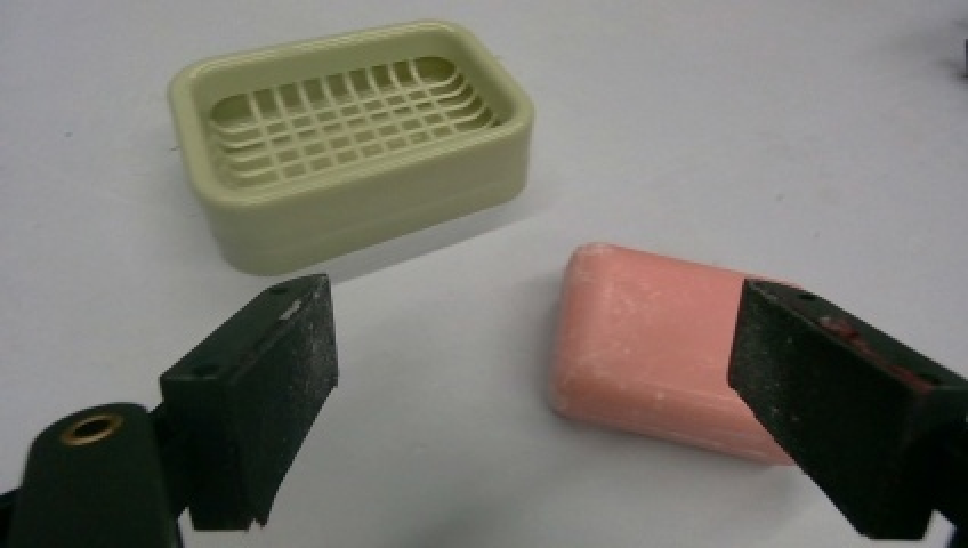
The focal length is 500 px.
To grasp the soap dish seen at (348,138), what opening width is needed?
12.0 centimetres
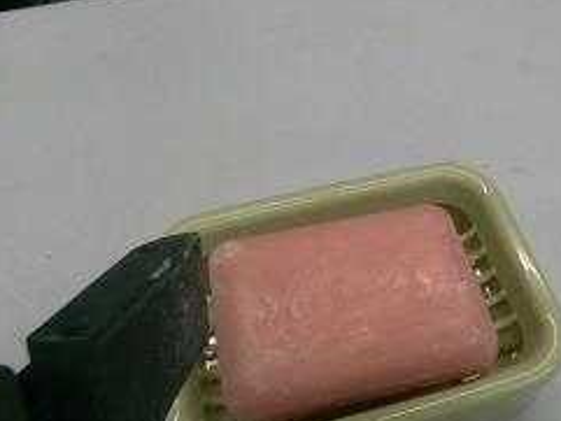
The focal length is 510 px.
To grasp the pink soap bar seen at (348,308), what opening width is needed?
5.2 centimetres
